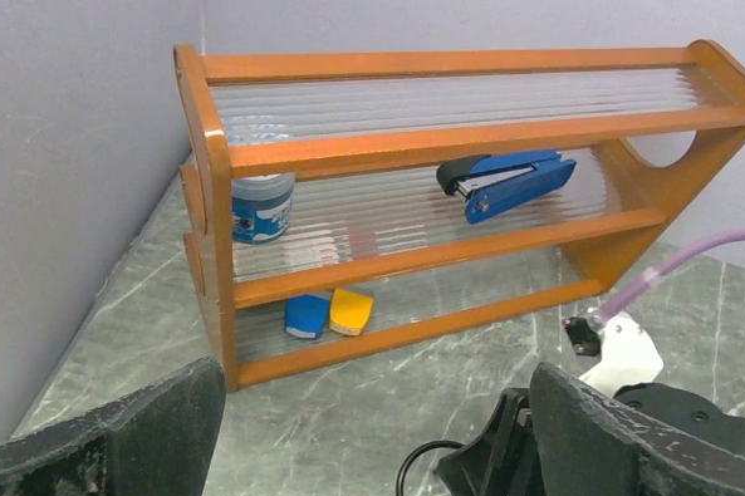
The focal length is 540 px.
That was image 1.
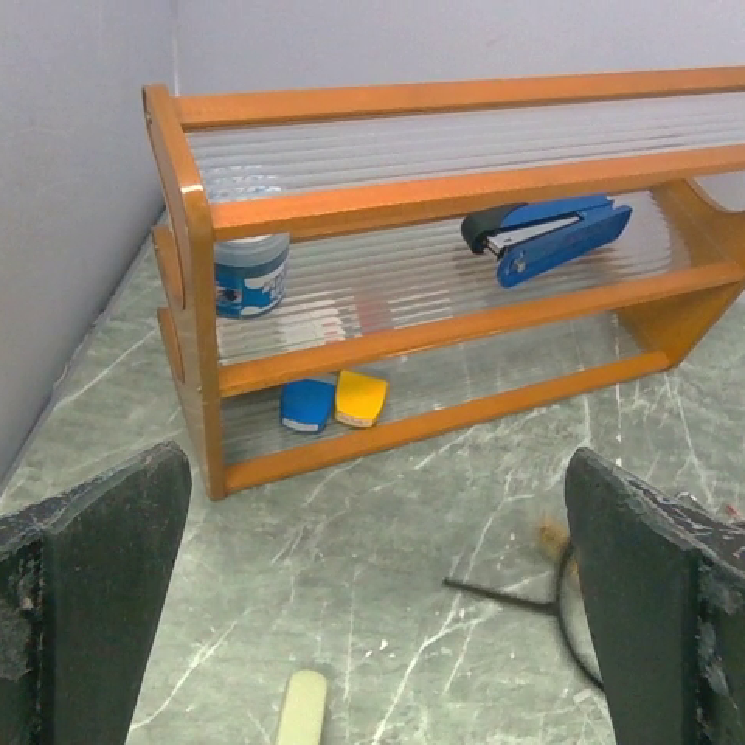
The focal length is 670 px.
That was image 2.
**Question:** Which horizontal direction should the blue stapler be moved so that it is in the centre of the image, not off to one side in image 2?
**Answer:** left

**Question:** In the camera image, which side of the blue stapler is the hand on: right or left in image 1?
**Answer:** left

